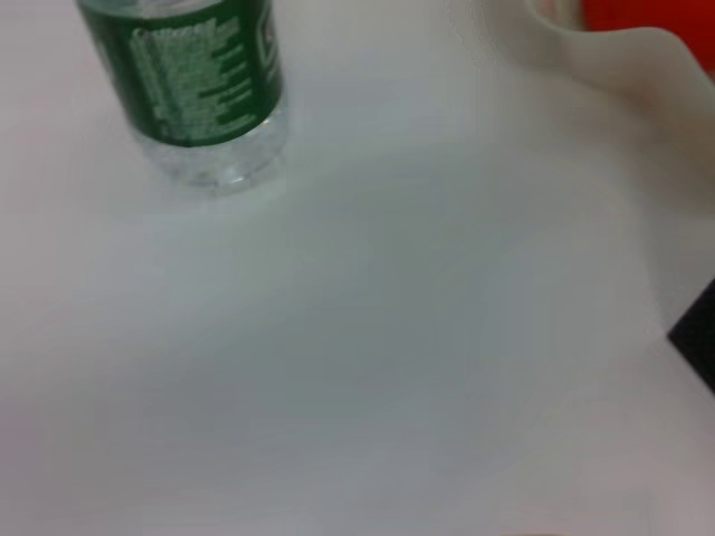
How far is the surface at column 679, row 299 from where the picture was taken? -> Close to 231 mm.
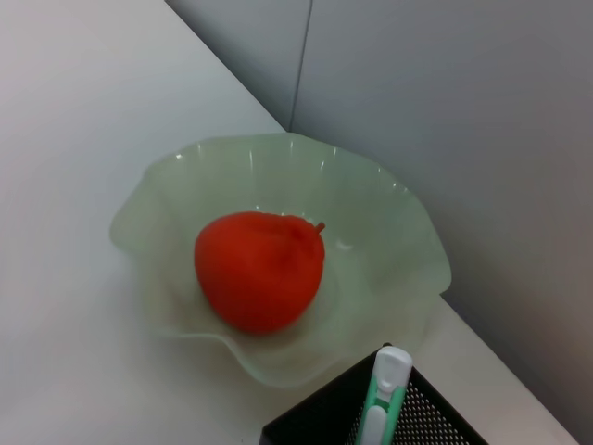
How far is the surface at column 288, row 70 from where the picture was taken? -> Close to 553 mm.
